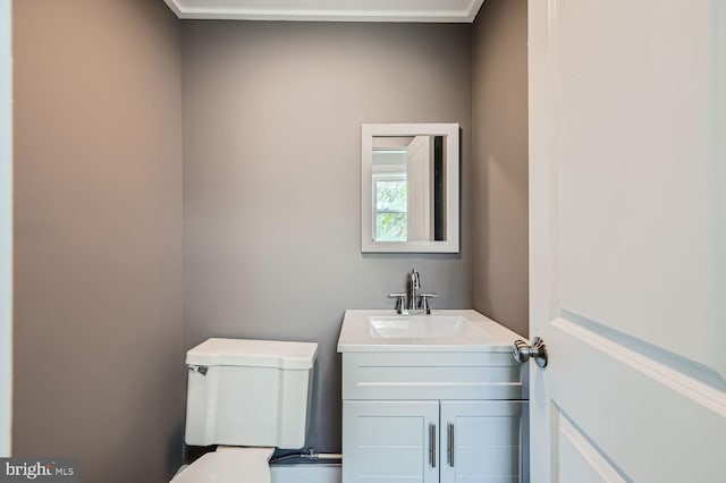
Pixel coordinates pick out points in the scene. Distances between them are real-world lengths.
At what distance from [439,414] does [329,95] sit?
4.91ft

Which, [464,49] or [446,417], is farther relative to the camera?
[464,49]

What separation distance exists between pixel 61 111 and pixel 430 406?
1511mm

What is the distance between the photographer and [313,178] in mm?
1688

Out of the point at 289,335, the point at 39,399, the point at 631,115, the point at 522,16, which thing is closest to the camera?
the point at 631,115

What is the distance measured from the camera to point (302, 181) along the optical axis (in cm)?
169

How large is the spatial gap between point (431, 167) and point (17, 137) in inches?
59.7

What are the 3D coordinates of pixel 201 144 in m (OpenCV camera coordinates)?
(-0.82, -0.49, 1.68)

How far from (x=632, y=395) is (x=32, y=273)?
1.43m

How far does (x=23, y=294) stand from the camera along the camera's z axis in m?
0.92

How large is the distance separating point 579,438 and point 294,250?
134cm

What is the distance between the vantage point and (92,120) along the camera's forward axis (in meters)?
1.14

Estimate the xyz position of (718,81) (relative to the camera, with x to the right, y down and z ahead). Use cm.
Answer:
(42, -19, 39)

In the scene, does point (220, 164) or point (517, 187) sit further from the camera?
point (220, 164)

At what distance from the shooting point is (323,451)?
5.48 feet

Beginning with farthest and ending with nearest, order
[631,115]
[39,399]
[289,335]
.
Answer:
[289,335], [39,399], [631,115]

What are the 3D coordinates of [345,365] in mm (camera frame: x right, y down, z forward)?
(-61, 429, 1147)

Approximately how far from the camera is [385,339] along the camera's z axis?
4.01 ft

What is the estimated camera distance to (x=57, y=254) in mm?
1013

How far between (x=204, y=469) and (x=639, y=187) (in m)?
1.60

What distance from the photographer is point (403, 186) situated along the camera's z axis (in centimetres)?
169

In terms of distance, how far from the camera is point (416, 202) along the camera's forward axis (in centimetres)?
169
